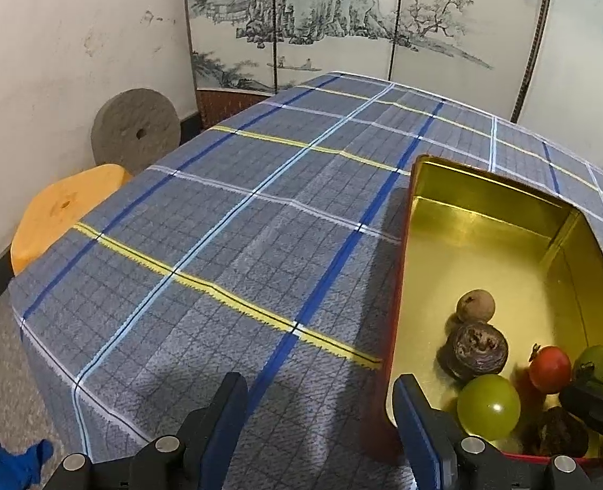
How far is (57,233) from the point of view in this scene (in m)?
0.529

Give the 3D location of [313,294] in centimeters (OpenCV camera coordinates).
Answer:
(0.8, 3.3, 22.0)

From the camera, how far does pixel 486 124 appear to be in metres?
0.485

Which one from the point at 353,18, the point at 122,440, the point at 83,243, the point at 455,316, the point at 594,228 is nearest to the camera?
the point at 122,440

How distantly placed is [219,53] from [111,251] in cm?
145.7

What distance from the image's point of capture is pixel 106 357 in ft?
0.593

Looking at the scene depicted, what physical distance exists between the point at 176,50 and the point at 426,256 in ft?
5.556

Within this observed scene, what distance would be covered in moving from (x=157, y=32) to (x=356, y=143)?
1.477 metres

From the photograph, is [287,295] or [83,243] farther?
[83,243]

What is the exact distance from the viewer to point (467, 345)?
16.6 cm

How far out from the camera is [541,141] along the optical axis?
474 mm

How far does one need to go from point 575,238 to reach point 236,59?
1500 millimetres

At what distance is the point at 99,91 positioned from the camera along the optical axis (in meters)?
1.143

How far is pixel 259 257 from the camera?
244 millimetres

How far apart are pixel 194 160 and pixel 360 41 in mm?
1009

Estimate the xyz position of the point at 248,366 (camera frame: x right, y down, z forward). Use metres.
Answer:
(-0.031, 0.070, 0.182)

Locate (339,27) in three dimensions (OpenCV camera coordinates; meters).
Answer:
(0.129, -0.826, 1.044)

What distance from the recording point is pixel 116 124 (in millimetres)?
1231

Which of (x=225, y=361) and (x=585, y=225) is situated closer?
(x=225, y=361)

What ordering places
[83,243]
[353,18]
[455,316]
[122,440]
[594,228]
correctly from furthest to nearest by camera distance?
[353,18] → [594,228] → [83,243] → [455,316] → [122,440]

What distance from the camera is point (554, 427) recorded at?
0.120 meters

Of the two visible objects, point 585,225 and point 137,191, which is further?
point 137,191

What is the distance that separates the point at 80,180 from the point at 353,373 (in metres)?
0.779
